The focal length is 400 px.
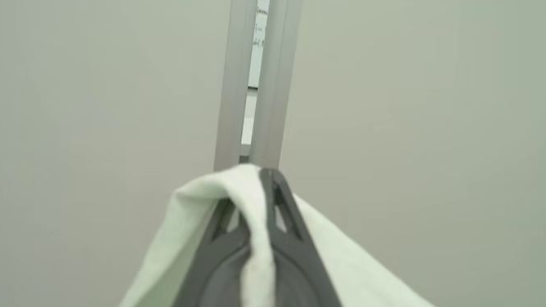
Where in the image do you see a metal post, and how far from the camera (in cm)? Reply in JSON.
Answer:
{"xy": [284, 18], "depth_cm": 47.6}

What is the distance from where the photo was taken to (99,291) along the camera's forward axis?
1.430 ft

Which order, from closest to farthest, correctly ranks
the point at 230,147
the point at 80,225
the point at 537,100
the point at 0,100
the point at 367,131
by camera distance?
1. the point at 0,100
2. the point at 80,225
3. the point at 230,147
4. the point at 367,131
5. the point at 537,100

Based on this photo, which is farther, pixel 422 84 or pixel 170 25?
pixel 422 84

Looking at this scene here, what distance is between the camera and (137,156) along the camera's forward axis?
433 millimetres

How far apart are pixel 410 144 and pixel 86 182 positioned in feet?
1.40

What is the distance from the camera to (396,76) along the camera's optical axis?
547mm

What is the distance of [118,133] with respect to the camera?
422 mm

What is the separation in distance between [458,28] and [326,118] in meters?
0.24

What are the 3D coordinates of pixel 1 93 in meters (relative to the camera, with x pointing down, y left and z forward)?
(-0.060, 0.270, 0.374)

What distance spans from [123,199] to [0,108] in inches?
6.05

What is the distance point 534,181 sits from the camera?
0.68 meters

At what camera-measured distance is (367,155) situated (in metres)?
0.55

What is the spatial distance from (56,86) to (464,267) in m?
0.63

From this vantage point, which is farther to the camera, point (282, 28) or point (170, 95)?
point (282, 28)

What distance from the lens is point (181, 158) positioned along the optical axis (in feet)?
1.48

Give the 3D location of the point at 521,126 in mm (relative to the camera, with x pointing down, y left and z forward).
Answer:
(-43, -387, 647)

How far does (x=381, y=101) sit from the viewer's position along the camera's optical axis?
0.54 m
